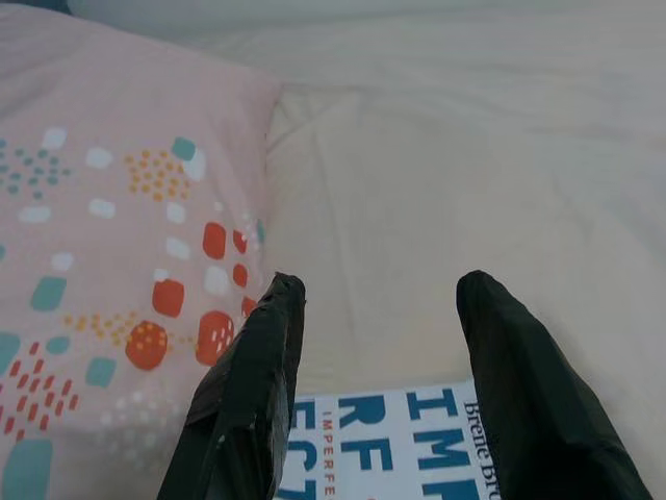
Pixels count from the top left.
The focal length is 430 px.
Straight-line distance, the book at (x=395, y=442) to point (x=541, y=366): 11.8 inches.
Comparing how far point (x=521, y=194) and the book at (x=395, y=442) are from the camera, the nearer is the book at (x=395, y=442).
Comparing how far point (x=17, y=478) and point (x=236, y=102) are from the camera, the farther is point (x=236, y=102).
